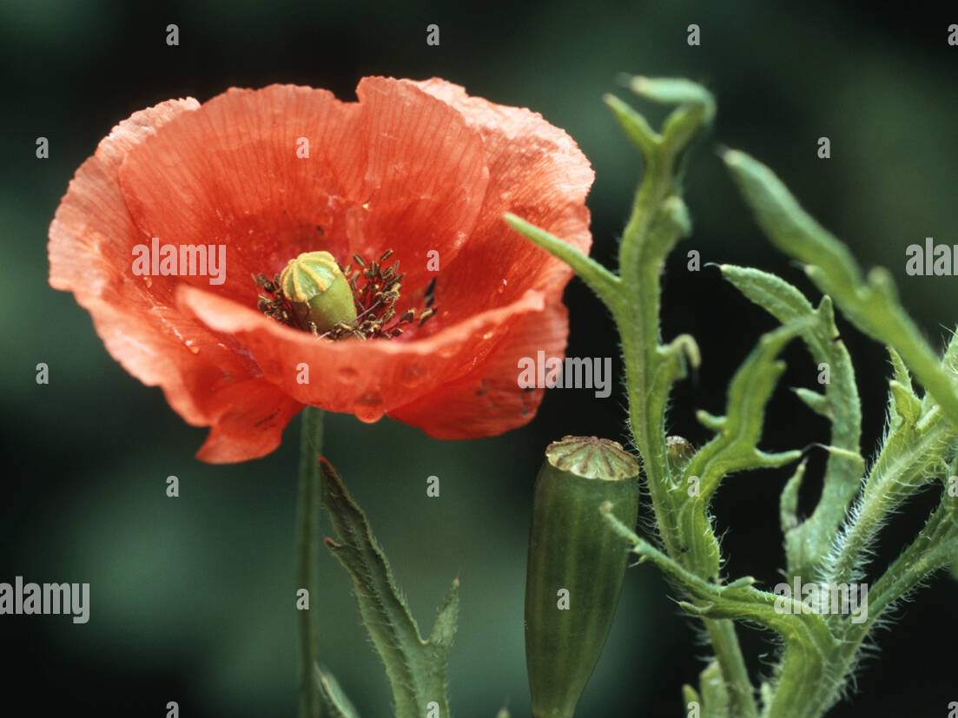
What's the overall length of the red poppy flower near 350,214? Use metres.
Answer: ~0.041 metres
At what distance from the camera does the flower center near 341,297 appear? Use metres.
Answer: ~0.146 metres
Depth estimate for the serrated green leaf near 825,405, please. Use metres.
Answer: ~0.133 metres
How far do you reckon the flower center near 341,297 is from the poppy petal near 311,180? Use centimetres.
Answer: ~1.0 centimetres
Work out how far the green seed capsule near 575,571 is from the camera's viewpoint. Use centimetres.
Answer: ~13.2 centimetres
